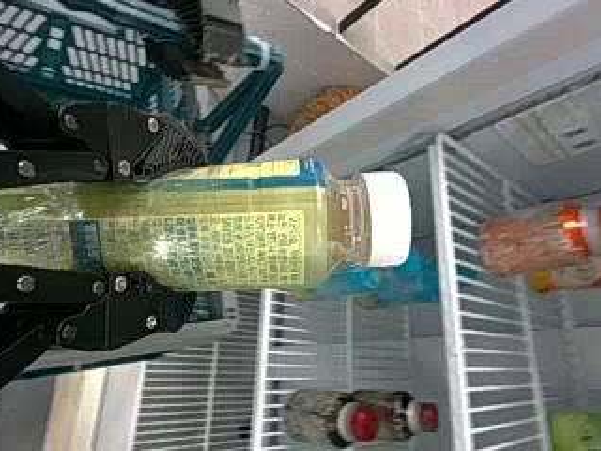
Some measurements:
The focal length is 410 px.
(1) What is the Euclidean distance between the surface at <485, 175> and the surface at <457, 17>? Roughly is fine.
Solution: I'd say 174 cm.
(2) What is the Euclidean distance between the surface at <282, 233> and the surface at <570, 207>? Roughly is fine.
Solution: I'd say 34 cm.
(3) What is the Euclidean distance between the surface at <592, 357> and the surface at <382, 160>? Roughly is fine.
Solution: I'd say 40 cm.
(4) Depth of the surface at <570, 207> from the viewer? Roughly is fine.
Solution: 37 cm.
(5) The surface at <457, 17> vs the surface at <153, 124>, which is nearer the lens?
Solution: That's the surface at <153, 124>.
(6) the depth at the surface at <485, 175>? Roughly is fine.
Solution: About 51 cm.
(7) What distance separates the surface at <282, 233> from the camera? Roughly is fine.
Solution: Looks like 15 cm.
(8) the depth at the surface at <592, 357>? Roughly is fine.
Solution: Looks like 54 cm.
